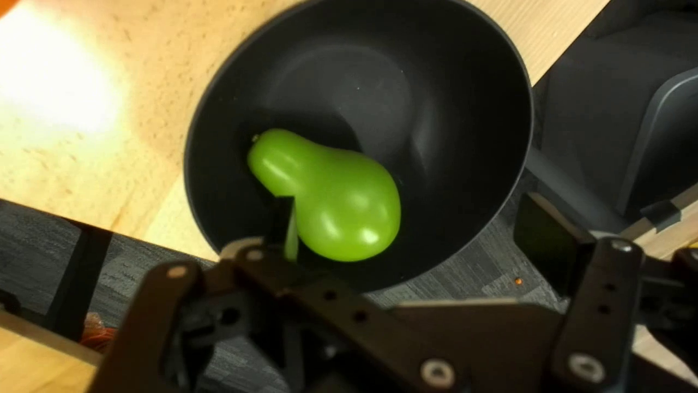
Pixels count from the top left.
**quick check: the spot at x=165, y=272 or the black bowl @ x=463, y=137 closer to cam? Return JSON.**
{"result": "spot at x=165, y=272"}

**Of the two, the green pear-shaped fruit @ x=349, y=202 and the spot at x=407, y=353, which is closest to the camera? Return JSON.**
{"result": "spot at x=407, y=353"}

**Is the spot at x=34, y=294 less than 70 cm away from where the picture was taken? Return JSON.**
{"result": false}

**How far is the green pear-shaped fruit @ x=349, y=202 from the black bowl @ x=463, y=137? Use cm. Return JSON.**
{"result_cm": 8.5}

**what is distance of the spot at x=575, y=250 to the camera
Use cm. Return JSON.**
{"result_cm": 12.0}

